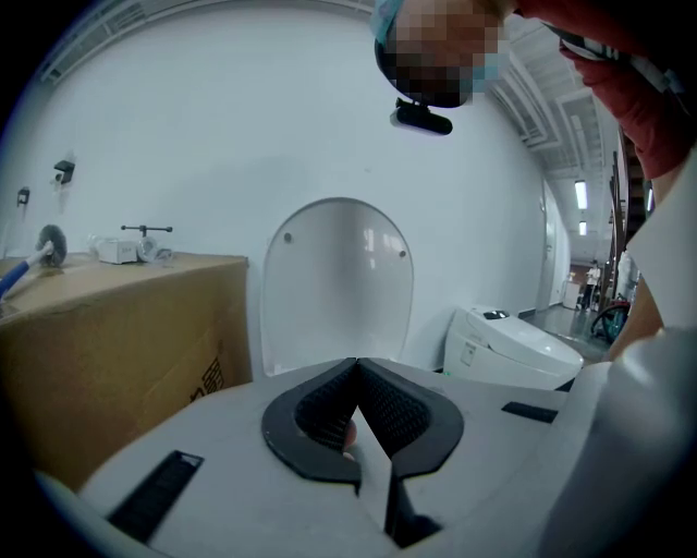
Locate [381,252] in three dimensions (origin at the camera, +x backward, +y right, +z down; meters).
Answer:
(-0.389, 0.069, -0.060)

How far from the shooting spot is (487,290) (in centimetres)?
94.7

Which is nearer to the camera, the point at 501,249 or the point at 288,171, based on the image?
the point at 288,171

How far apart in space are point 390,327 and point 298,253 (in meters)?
0.285

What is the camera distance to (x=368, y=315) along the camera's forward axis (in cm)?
38.9

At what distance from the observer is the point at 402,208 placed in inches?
25.61

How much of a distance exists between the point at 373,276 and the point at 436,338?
684 millimetres

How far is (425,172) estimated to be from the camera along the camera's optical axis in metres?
0.667

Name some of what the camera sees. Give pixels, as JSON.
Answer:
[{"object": "box", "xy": [131, 250]}]

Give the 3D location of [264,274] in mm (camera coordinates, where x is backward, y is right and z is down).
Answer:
(-298, -173, -6)

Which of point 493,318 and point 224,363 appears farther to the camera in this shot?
point 493,318

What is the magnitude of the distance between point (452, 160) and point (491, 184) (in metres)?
0.460

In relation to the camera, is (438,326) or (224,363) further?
(438,326)

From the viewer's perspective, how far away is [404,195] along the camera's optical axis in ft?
2.119

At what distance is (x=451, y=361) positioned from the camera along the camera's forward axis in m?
0.703

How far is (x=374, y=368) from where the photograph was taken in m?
0.091

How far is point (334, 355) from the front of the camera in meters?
0.366

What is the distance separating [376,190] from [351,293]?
454 millimetres
